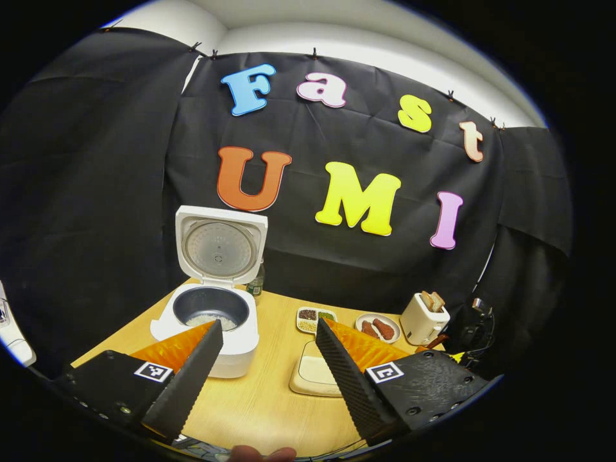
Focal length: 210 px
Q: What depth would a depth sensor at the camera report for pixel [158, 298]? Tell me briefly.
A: Roughly 74.3 cm from the viewpoint.
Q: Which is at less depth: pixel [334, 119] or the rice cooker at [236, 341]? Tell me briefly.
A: Should be the rice cooker at [236, 341].
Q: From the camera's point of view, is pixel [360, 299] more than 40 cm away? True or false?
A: True.
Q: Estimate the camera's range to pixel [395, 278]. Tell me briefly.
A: About 84.5 cm from the camera.
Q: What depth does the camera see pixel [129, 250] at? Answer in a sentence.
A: It's about 58.4 cm away.
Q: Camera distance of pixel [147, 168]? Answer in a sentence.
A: Pixel [147, 168] sits about 60.2 cm away.
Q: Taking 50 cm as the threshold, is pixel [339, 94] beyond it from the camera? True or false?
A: True.
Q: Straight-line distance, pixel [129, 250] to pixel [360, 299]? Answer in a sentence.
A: I'd say 103.1 cm.
